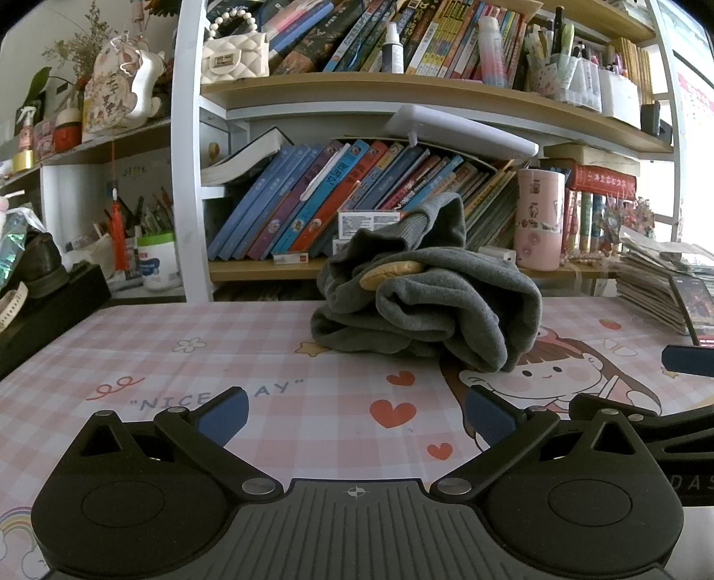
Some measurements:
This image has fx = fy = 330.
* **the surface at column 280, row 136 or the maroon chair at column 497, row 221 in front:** not in the image
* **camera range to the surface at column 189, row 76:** 35 cm
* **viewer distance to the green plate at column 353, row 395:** not in frame
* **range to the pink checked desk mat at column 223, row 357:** 31 cm
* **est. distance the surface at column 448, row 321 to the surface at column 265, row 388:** 16 cm
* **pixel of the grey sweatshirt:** column 429, row 295
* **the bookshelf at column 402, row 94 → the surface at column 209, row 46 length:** 32 cm
